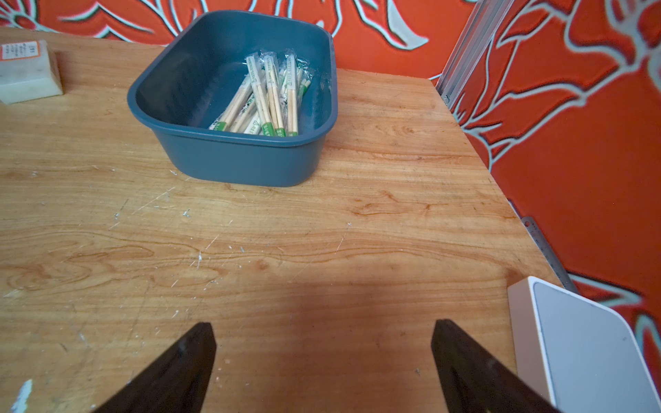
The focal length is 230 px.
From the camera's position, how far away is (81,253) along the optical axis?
6.53 inches

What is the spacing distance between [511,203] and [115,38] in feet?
2.116

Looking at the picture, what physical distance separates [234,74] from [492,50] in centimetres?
39.9

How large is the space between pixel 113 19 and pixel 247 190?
381mm

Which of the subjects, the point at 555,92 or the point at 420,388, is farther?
the point at 555,92

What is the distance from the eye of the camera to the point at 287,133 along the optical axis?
268mm

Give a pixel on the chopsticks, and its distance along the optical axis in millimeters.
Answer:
(262, 100), 289 millimeters

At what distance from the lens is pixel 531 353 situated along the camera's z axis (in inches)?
6.09

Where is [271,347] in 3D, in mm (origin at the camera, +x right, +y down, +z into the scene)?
(-34, 87, 149)

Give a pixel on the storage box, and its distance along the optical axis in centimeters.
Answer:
[232, 157], 19.3 centimeters

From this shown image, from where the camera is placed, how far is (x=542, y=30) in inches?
11.62

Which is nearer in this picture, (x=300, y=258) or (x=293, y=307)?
(x=293, y=307)

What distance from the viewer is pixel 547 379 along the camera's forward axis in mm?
140

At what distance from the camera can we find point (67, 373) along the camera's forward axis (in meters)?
0.128

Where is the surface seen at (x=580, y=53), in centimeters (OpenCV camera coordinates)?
(28.4, -15.3, 25.5)

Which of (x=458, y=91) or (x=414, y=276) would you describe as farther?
(x=458, y=91)

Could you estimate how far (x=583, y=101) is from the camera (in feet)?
0.822

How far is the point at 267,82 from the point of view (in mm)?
320

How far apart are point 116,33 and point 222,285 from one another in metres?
0.445

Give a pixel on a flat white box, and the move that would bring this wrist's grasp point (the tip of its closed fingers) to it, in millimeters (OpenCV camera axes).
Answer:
(586, 350), offset (173, 41, 58)
